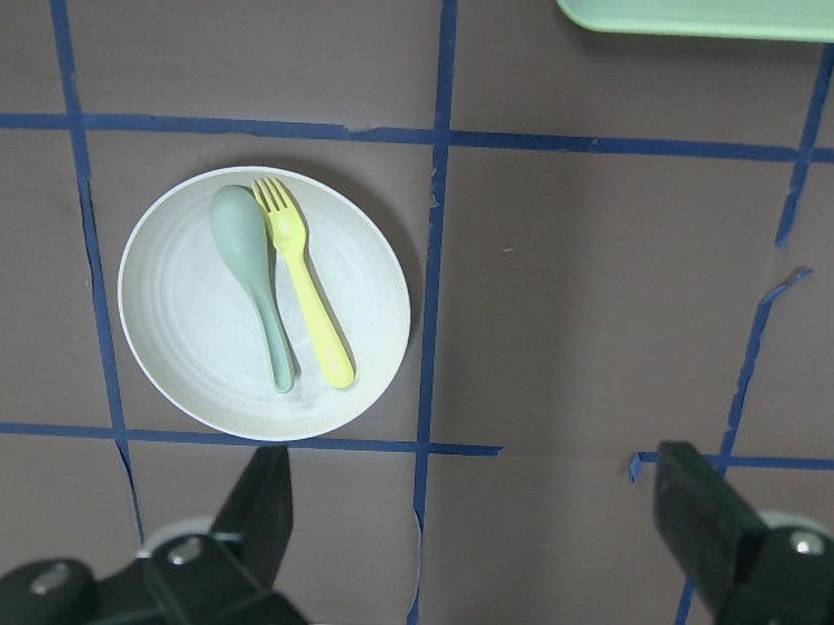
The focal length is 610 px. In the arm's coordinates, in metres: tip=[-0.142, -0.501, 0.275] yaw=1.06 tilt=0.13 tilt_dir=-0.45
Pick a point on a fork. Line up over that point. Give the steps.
Fork: pixel (288, 231)
Spot straight below the gripper: (449, 233)
Gap right in the picture ≈ -0.109 m
Gap up in the picture ≈ 0.006 m
Picture right, in the arm's axes = (cos(yaw), sin(yaw)) = (cos(1.06), sin(1.06)) = (0.489, 0.872)
Picture up, in the arm's axes = (-sin(yaw), cos(yaw)) = (-0.872, 0.489)
Move = gap right · picture right + gap up · picture up = -0.109 · (0.489, 0.872) + 0.006 · (-0.872, 0.489) = (-0.059, -0.092) m
Target = tip + move = (-0.142, -0.501) + (-0.059, -0.092) = (-0.201, -0.593) m
Distance to move = √((-0.059)² + (-0.092)²) = 0.109 m
Lined up before the move (within 0.02 m)? 0.109 ≥ 0.02, so no
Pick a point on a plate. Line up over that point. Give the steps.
Plate: pixel (189, 322)
Spot straight below the gripper: (449, 233)
Gap right in the picture ≈ -0.190 m
Gap up in the picture ≈ -0.062 m
Picture right, in the arm's axes = (cos(yaw), sin(yaw)) = (cos(1.06), sin(1.06)) = (0.489, 0.872)
Picture up, in the arm's axes = (-sin(yaw), cos(yaw)) = (-0.872, 0.489)
Move = gap right · picture right + gap up · picture up = -0.190 · (0.489, 0.872) + (-0.062) · (-0.872, 0.489) = (-0.039, -0.196) m
Target = tip + move = (-0.142, -0.501) + (-0.039, -0.196) = (-0.181, -0.697) m
Distance to move = √((-0.039)² + (-0.196)²) = 0.200 m
Lined up before the move (within 0.02 m)? 0.200 ≥ 0.02, so no
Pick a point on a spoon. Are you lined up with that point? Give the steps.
Spoon: pixel (239, 228)
Spot straight below the gripper: (449, 233)
Gap right in the picture ≈ -0.138 m
Gap up in the picture ≈ 0.011 m
Picture right, in the arm's axes = (cos(yaw), sin(yaw)) = (cos(1.06), sin(1.06)) = (0.489, 0.872)
Picture up, in the arm's axes = (-sin(yaw), cos(yaw)) = (-0.872, 0.489)
Move = gap right · picture right + gap up · picture up = -0.138 · (0.489, 0.872) + 0.011 · (-0.872, 0.489) = (-0.077, -0.115) m
Target = tip + move = (-0.142, -0.501) + (-0.077, -0.115) = (-0.219, -0.616) m
Distance to move = √((-0.077)² + (-0.115)²) = 0.138 m
Lined up (within 0.02 m)? 0.138 ≥ 0.02, so no
